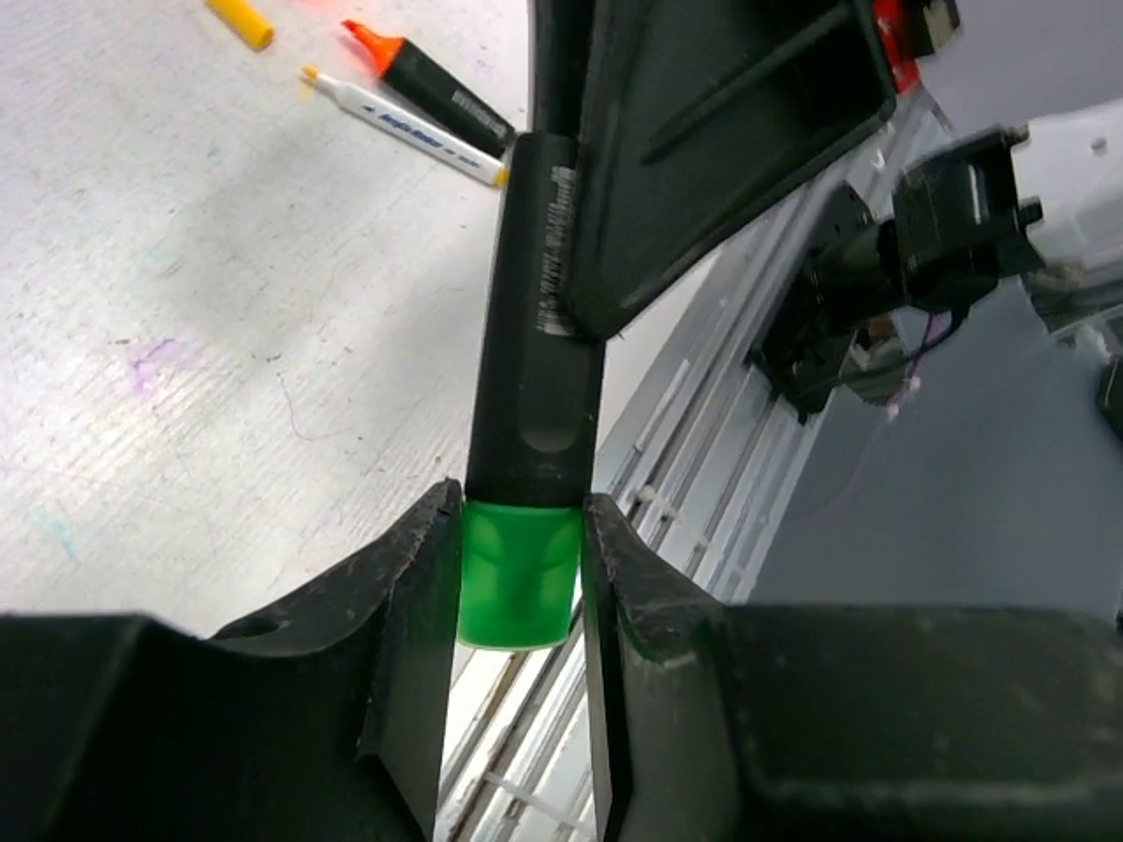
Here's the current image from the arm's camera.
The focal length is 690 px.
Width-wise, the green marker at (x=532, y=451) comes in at 0.025 metres.
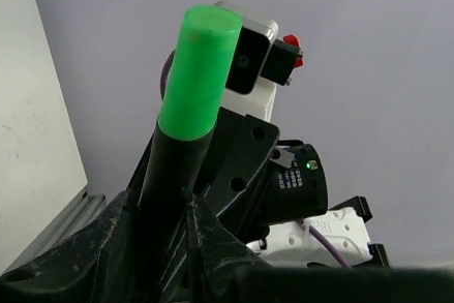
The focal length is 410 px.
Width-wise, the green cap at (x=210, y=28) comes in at 0.014 metres.
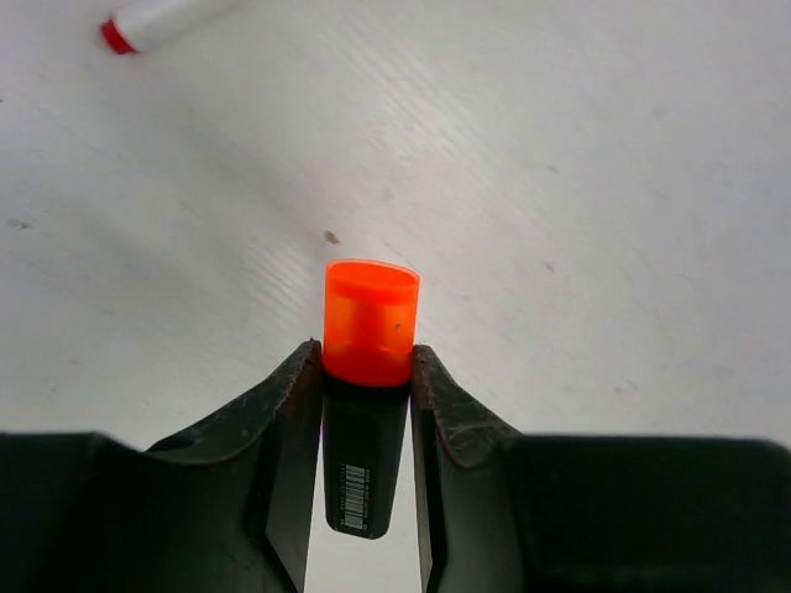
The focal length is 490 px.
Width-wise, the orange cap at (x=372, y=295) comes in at 0.024 metres.
